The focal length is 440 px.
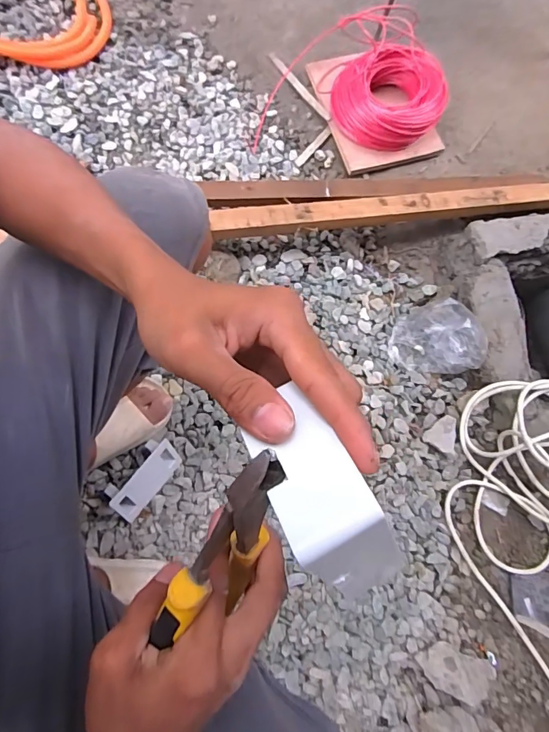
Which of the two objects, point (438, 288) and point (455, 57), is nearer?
point (438, 288)

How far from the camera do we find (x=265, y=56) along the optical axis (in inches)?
42.25

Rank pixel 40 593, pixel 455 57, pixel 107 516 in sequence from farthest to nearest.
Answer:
pixel 455 57 > pixel 107 516 > pixel 40 593

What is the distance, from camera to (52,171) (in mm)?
299

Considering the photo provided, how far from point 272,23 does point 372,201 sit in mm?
636

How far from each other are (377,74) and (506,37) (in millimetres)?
386

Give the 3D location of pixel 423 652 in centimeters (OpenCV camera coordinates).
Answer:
(23.7, 45.7, 70.2)

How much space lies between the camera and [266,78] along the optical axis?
3.454 ft

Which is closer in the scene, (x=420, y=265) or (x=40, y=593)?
(x=40, y=593)

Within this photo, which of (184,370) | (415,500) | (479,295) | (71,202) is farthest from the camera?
(479,295)

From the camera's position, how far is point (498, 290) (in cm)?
85.6

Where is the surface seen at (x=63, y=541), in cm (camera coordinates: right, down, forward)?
(-17.8, 14.8, 37.1)

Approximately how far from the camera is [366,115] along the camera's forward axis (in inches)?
37.00

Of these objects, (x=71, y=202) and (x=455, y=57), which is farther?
(x=455, y=57)

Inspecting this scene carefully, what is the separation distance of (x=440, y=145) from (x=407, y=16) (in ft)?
0.89

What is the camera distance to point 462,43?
108.0 cm

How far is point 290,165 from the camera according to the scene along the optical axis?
3.204 feet

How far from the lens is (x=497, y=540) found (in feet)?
2.56

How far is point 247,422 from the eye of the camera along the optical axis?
19.1 cm

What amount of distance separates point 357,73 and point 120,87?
0.54m

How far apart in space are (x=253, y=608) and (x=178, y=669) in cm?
4.7

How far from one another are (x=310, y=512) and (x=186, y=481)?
1.897 ft

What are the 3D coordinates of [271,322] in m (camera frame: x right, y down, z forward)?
(-0.001, -0.019, 0.198)
